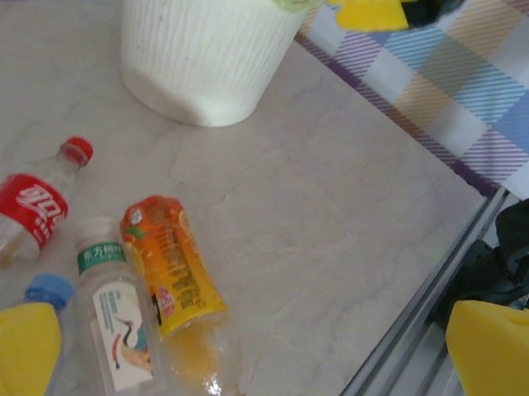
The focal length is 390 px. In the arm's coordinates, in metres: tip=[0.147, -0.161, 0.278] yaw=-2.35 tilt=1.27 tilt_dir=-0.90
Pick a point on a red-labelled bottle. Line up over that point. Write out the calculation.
Red-labelled bottle: pixel (3, 236)
Going straight down, the gripper lands: below the image
Offset right in the image ≈ -0.129 m
Offset up in the image ≈ 0.142 m
Image right, in the arm's axes = (cos(yaw), sin(yaw)) = (cos(-2.35), sin(-2.35)) = (-0.703, -0.711)
Image up, in the arm's axes = (-sin(yaw), cos(yaw)) = (0.711, -0.703)
Move = offset right × image right + offset up × image up = -0.129 × (-0.703, -0.711) + 0.142 × (0.711, -0.703) = (0.192, -0.008) m
Goal = tip + move = (0.147, -0.161) + (0.192, -0.008) = (0.339, -0.169) m
Length of the move = √(0.192² + (-0.008)²) = 0.192 m
Already lined up (within 0.02 m)? 0.192 ≥ 0.02, so no
